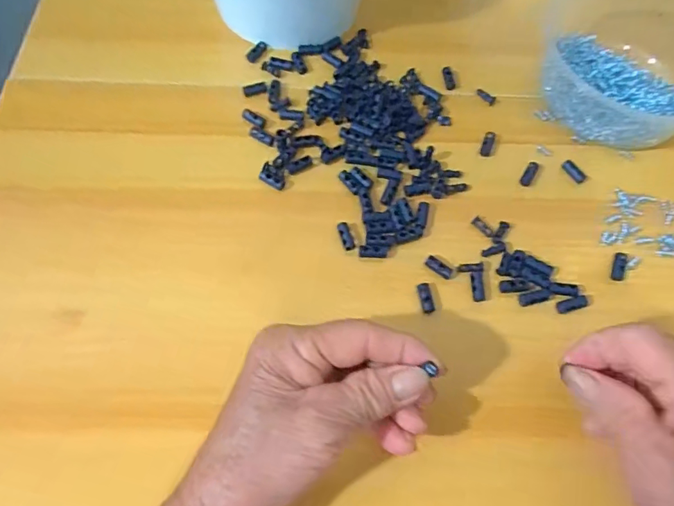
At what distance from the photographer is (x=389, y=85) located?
366mm

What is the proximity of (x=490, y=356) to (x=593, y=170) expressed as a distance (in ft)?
0.527

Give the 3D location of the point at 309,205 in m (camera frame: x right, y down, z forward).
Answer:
(-0.019, -0.033, 0.329)

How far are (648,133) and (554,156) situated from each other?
0.060 m

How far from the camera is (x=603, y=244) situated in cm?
31.9

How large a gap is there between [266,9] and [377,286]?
0.752 ft

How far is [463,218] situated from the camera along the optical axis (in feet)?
1.056

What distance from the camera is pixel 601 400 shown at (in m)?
0.233

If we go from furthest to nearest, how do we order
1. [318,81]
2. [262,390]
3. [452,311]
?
1. [318,81]
2. [452,311]
3. [262,390]

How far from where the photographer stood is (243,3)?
361mm

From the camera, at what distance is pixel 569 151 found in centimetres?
34.8

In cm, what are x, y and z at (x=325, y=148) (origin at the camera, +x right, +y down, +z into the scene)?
(-0.8, -7.5, 34.0)

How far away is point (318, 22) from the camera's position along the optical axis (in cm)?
38.2

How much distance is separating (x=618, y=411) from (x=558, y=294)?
8.9 cm

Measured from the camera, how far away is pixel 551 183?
33.7 cm

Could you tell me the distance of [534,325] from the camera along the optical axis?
0.972ft

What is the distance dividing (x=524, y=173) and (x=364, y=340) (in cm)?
19.1

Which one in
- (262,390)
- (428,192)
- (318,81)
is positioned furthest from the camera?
(318,81)

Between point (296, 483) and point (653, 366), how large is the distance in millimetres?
167

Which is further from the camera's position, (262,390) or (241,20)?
(241,20)

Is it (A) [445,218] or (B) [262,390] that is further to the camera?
(A) [445,218]

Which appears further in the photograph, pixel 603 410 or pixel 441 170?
pixel 441 170

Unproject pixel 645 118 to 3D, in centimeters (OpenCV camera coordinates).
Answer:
(21.3, -9.3, 32.9)
